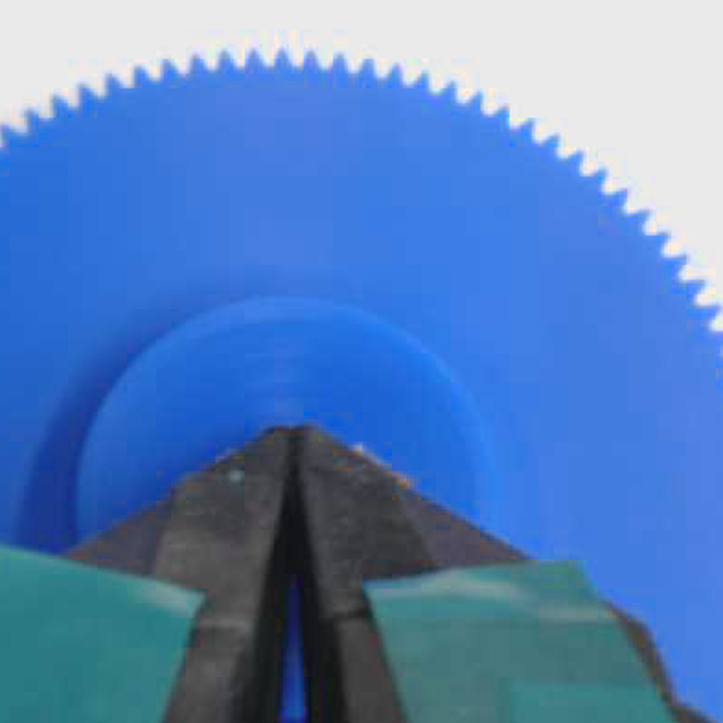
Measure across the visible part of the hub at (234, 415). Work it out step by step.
True size ≈ 5.0 cm
Endpoints: (92, 422), (475, 404)
Size in pixels = sqrt((475 - 92)^2 + (422 - 404)^2) = 383 px
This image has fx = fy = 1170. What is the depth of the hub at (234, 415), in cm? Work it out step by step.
Depth = focal length * true size / size in pixels = 1170 * 5.0 / 383 = 15.3 cm
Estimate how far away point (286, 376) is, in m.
0.154
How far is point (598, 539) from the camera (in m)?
0.152
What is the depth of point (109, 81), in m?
0.150
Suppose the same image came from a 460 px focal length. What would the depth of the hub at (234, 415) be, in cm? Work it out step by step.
Depth = focal length * true size / size in pixels = 460 * 5.0 / 383 = 6.0 cm
